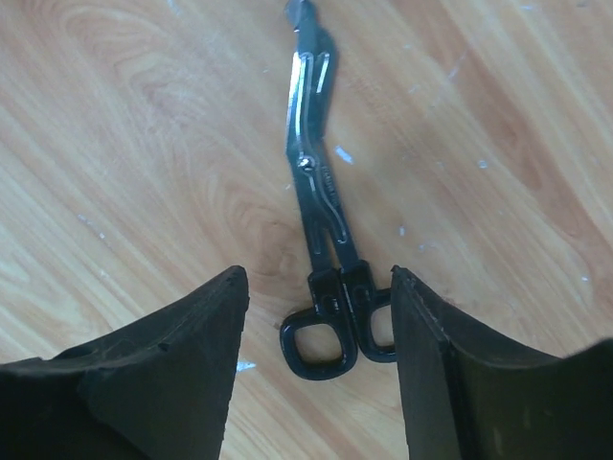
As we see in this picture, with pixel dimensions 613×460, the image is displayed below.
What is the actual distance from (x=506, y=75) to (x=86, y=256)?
0.18m

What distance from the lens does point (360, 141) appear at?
0.507 feet

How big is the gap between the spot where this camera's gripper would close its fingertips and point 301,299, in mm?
26

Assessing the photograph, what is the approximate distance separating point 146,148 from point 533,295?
0.17 m

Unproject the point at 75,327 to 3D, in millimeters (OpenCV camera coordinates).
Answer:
(-97, 41, 177)

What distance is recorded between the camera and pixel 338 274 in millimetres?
167

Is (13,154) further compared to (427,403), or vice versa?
(13,154)

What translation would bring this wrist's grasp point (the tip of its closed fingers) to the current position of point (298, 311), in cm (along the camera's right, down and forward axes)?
(-0.6, 1.7, 2.4)

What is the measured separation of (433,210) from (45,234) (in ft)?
0.50

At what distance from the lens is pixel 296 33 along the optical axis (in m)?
0.14

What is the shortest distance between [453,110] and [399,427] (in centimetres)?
14.2

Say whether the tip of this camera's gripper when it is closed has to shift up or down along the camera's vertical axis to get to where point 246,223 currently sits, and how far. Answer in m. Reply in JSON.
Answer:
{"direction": "up", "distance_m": 0.020}

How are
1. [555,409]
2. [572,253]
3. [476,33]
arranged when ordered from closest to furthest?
[555,409]
[476,33]
[572,253]

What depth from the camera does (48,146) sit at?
6.22 inches

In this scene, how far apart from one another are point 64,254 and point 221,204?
0.07m

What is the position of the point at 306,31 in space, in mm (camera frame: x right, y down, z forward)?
(0, -70, 144)

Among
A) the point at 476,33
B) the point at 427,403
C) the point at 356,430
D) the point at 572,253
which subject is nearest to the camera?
the point at 427,403

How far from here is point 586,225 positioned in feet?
0.53

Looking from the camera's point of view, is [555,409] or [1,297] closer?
[555,409]

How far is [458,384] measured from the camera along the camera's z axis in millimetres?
63

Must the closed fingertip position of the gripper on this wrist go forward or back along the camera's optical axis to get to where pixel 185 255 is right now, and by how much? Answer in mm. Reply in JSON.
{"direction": "forward", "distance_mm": 19}

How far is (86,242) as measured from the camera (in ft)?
0.55

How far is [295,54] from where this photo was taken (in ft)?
0.48

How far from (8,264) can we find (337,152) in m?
0.14

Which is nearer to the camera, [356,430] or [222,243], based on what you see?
[222,243]

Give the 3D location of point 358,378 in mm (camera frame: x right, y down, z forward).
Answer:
(23, 66, 182)

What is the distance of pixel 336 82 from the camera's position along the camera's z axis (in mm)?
149
